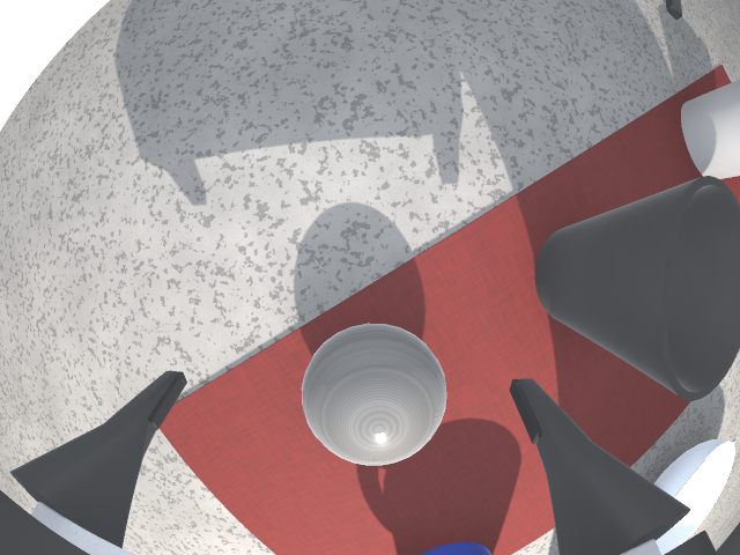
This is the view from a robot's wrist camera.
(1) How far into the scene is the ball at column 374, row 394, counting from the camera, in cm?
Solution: ~9.8cm
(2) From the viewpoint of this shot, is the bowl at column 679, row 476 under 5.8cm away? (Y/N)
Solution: N
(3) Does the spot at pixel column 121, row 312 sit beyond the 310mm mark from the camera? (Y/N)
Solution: N
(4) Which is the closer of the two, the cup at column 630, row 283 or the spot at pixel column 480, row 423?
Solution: The cup at column 630, row 283
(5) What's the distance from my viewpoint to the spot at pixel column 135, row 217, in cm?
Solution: ~14.5cm
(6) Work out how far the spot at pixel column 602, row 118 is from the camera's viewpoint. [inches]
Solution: ~6.0in
